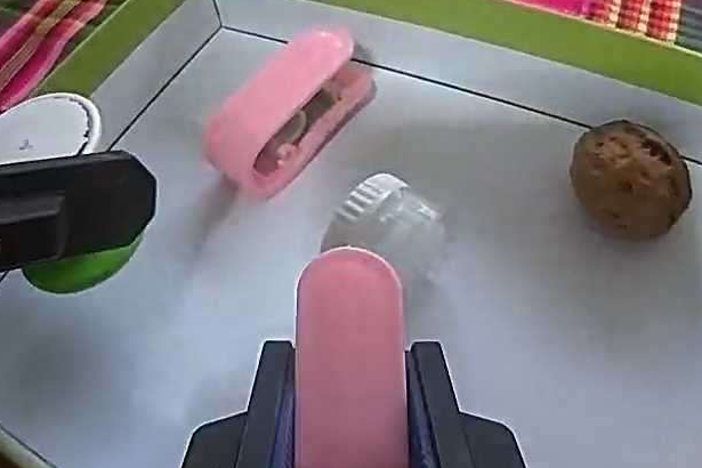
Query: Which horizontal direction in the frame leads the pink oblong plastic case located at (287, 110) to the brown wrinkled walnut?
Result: right
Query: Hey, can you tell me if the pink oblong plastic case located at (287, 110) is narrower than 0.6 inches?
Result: no
